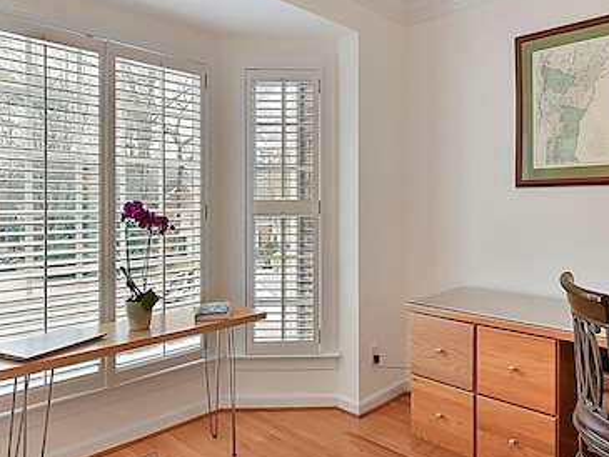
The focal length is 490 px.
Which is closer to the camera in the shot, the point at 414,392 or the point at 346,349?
the point at 414,392

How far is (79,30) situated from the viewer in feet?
8.46

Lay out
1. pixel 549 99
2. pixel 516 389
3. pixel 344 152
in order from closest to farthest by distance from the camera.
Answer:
1. pixel 516 389
2. pixel 549 99
3. pixel 344 152

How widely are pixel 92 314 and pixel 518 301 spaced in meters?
2.31

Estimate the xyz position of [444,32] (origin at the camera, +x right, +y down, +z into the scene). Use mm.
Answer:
(953, -1327, 3190)

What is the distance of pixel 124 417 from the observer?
2.88 meters

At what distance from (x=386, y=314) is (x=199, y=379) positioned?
129 cm

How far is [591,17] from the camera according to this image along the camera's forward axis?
2515 millimetres

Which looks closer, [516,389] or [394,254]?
[516,389]

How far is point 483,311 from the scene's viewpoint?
2.48 meters

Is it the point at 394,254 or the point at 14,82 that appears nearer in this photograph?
the point at 14,82

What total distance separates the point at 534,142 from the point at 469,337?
122 cm

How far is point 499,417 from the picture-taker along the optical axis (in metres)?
2.36

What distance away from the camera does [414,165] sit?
342 cm

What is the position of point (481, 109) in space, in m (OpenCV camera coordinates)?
(1.14, -0.76, 3.03)

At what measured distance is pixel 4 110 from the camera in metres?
2.37

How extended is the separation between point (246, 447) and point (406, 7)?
117 inches

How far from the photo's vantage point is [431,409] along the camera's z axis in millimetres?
2657

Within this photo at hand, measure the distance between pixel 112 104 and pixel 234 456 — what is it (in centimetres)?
200

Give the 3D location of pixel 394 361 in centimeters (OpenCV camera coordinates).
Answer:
(64, 92, 347)

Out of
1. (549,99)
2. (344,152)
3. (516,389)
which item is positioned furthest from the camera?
(344,152)

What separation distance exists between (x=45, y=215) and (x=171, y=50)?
1196 mm

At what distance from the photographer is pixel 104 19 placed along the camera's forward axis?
2667 millimetres
